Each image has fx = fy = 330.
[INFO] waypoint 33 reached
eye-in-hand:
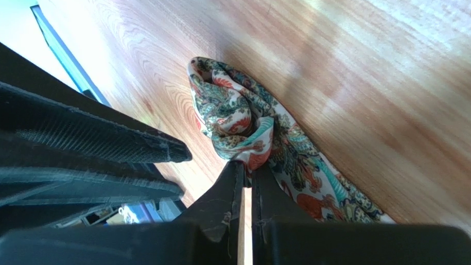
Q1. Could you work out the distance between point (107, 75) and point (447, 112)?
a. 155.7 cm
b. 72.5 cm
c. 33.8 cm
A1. c

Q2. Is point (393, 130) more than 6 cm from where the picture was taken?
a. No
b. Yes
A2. b

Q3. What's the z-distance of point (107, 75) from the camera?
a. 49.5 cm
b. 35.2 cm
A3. b

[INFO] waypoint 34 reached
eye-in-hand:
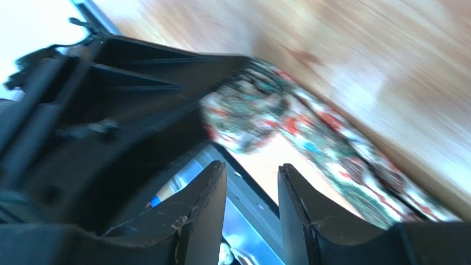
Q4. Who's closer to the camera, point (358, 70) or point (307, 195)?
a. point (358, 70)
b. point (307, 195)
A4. b

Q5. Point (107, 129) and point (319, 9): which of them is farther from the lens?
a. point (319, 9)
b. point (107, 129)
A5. b

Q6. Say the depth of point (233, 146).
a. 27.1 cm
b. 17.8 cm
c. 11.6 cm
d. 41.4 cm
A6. b

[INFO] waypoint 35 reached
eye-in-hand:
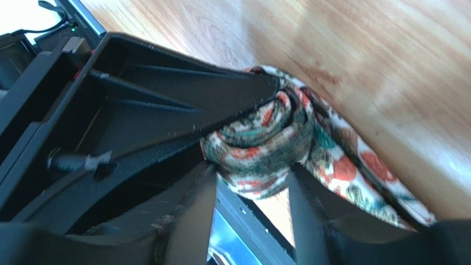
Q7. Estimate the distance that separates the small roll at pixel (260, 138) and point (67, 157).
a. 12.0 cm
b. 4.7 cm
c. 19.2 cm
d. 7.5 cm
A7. d

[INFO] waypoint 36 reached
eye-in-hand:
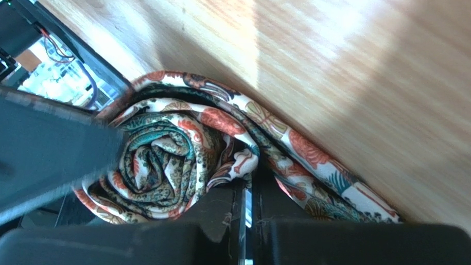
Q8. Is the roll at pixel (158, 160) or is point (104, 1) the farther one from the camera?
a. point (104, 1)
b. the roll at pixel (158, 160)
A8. a

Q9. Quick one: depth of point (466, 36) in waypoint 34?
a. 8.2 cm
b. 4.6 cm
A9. a

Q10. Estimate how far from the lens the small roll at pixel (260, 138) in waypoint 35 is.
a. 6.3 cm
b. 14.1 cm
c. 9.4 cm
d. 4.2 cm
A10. b

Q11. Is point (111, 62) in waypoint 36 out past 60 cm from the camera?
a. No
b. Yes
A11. a

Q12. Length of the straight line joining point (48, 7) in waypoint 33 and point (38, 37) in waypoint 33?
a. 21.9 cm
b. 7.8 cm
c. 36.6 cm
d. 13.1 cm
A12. a

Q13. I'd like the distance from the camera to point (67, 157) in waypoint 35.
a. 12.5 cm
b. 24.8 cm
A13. a

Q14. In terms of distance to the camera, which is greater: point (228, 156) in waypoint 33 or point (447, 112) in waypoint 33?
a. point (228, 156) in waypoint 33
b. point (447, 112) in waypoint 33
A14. a

